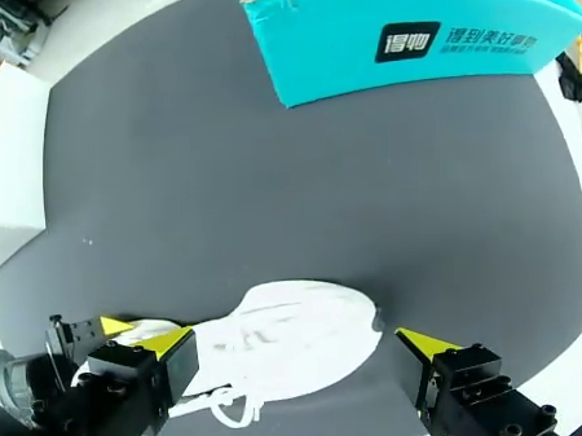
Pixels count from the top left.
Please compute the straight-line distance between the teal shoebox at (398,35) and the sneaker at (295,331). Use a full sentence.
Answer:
The teal shoebox at (398,35) and the sneaker at (295,331) are 255 mm apart.
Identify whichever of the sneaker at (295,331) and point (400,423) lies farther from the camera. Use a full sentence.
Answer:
Measured from the camera, the farther of the sneaker at (295,331) and point (400,423) is point (400,423).
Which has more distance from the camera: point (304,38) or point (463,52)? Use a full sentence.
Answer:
Of the two, point (463,52) and point (304,38), the farther is point (463,52).
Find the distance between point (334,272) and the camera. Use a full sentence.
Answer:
The estimated depth of point (334,272) from the camera is 253 mm.
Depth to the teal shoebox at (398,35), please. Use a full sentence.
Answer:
The distance from the camera to the teal shoebox at (398,35) is 180 mm.
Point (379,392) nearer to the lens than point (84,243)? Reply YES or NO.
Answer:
YES
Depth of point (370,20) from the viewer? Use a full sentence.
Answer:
The depth at point (370,20) is 159 mm.
